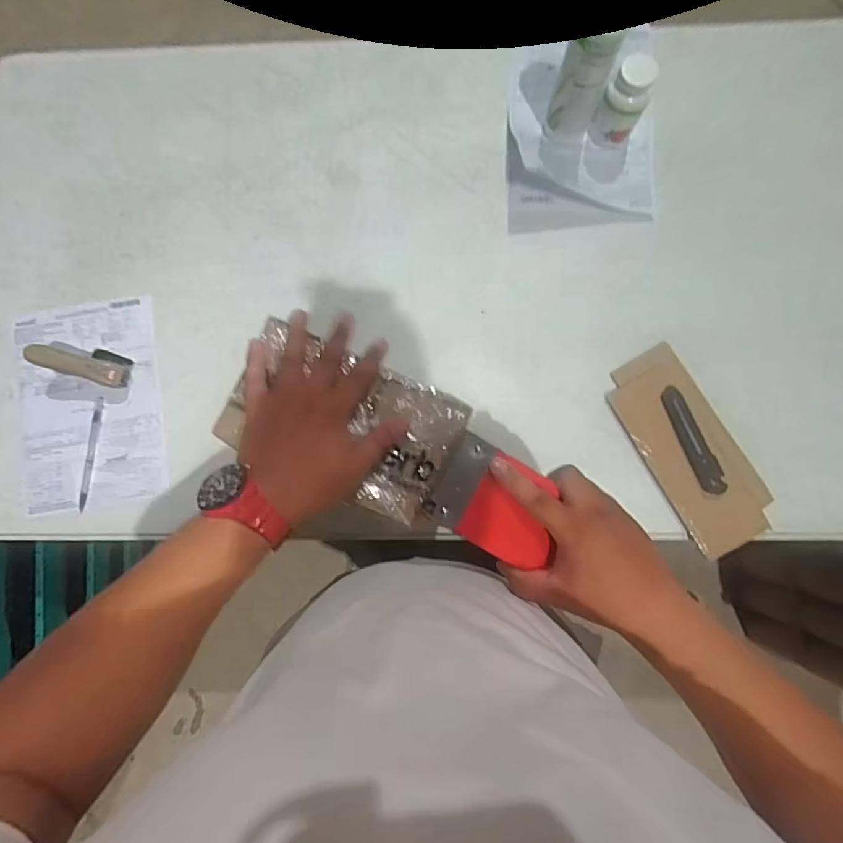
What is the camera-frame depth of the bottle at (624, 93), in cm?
67.0
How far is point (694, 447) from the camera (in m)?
0.642
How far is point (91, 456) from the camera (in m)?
0.695
